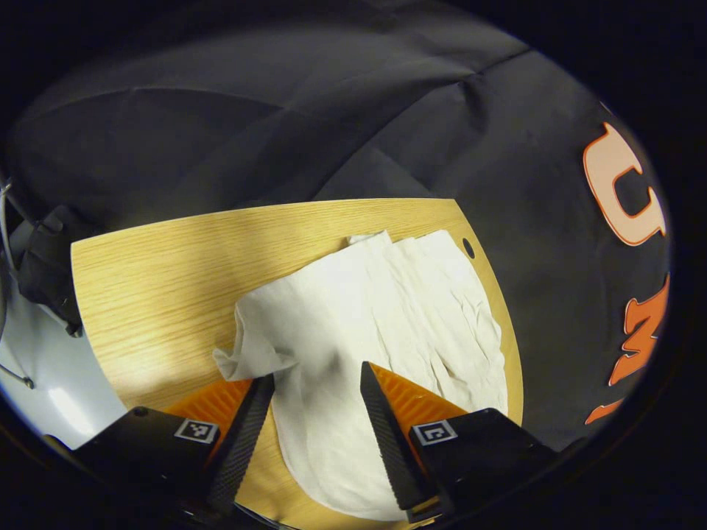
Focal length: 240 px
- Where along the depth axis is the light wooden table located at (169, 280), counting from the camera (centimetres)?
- 12.1 cm.
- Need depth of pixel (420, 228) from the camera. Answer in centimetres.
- 37.9 cm.
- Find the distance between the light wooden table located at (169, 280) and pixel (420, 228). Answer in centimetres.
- 35.6 cm.
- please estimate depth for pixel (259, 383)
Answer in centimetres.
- 10.6 cm.
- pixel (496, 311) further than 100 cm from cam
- No.
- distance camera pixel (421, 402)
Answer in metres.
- 0.092 m.
